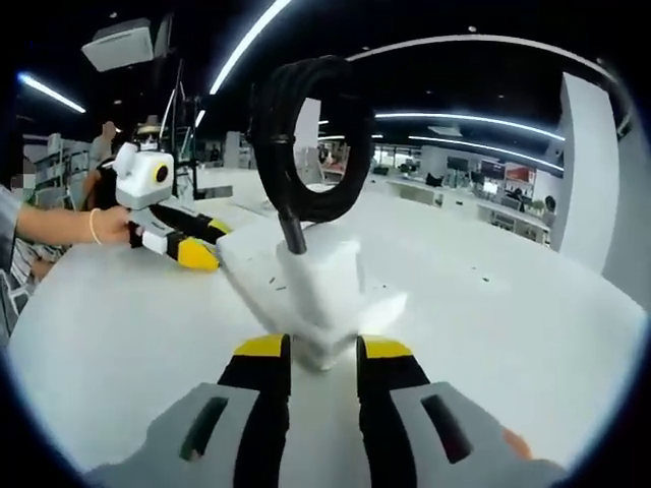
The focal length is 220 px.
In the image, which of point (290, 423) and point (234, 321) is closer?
point (290, 423)

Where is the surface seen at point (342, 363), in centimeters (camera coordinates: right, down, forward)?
(1.2, 8.0, 12.8)

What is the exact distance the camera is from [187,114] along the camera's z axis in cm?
117.4

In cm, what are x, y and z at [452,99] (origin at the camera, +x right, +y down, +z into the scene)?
(234.6, -264.1, 273.0)

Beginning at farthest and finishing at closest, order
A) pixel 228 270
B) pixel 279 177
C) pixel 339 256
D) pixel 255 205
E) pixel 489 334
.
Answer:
pixel 255 205
pixel 228 270
pixel 489 334
pixel 339 256
pixel 279 177

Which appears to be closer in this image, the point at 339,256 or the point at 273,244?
the point at 339,256

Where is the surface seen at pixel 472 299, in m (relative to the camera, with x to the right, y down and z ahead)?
(0.173, 0.065, 0.200)

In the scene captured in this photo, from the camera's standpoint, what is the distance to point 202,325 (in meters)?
0.141

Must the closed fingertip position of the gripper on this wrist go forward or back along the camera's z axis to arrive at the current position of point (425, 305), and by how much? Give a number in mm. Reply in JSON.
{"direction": "forward", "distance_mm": 65}

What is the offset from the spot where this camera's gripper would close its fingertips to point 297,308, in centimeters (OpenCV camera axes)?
(-2.8, -1.3, 0.7)

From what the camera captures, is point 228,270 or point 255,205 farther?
point 255,205

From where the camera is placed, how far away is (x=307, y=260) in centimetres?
10.9

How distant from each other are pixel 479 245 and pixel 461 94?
3855mm

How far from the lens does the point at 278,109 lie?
0.257 ft

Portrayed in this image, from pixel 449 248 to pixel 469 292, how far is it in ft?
0.502

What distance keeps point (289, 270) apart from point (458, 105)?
4569 millimetres

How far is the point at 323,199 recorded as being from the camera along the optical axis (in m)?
0.121

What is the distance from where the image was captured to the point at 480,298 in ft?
0.662

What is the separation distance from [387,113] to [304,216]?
16.651ft

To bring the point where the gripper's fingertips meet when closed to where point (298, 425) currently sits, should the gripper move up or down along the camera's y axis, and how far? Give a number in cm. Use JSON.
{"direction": "down", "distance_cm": 4.0}

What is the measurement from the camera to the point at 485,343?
0.136m

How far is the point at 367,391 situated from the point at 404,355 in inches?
1.11

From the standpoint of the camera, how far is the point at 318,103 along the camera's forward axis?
4067mm

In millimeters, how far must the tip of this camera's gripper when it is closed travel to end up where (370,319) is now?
24

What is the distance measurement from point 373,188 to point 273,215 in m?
2.326

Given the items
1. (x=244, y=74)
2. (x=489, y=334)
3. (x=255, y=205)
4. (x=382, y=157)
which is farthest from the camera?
(x=382, y=157)

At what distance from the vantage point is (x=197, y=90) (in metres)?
2.963
